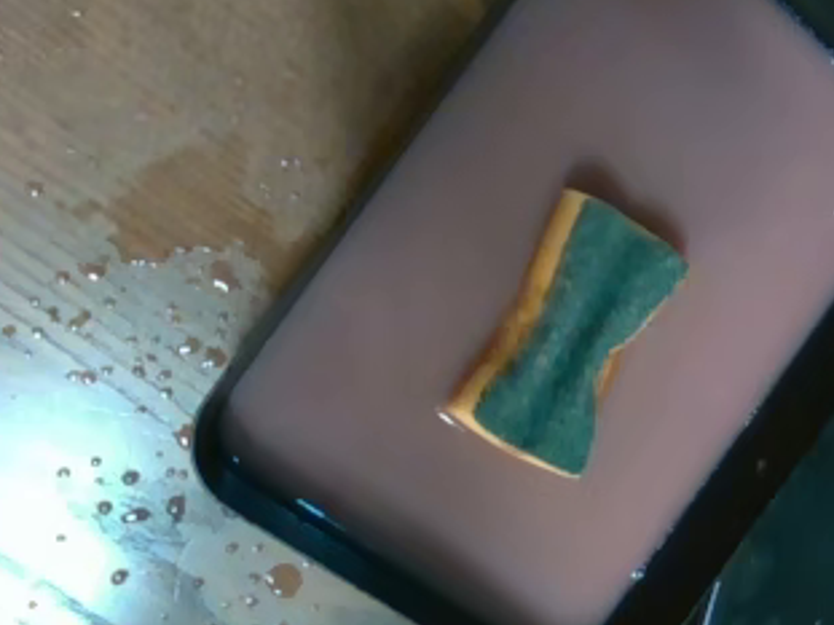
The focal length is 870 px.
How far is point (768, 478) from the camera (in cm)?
34.9
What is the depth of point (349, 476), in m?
0.32
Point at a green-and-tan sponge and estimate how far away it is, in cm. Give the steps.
Pixel: (572, 333)
Edge pixels: (508, 449), (633, 221)
Size in the image = √((633 - 508)² + (449 - 221)²) = 260 px
Actual size ≈ 9.2 cm
Depth = focal length × actual size / size in the image = 870 × 9.2 / 260 = 30.8 cm
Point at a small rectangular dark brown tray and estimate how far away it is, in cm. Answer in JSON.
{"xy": [382, 301], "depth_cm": 31.6}
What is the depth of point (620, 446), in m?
0.34
